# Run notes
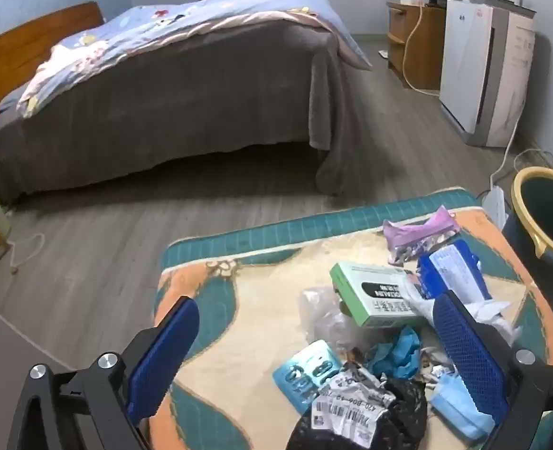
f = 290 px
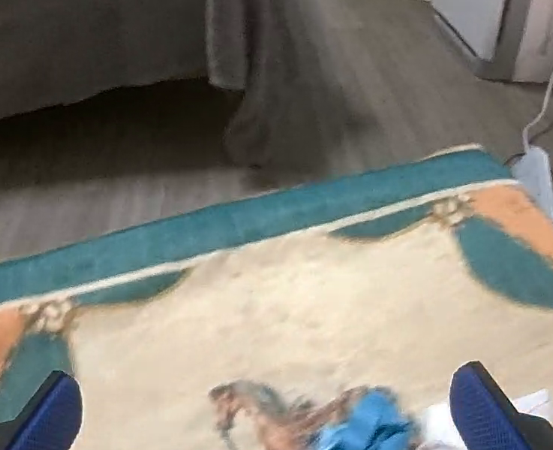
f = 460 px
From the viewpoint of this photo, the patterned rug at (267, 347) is 30 centimeters away.
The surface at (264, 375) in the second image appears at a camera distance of 28 centimeters.
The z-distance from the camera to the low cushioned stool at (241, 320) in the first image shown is 35 centimeters.
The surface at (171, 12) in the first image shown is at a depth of 155 centimeters.
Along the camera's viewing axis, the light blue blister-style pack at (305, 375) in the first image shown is 28 centimeters out.
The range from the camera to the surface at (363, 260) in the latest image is 34 centimeters.
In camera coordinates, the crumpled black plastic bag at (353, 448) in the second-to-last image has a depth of 18 centimeters.
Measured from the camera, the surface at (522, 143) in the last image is 83 centimeters away.
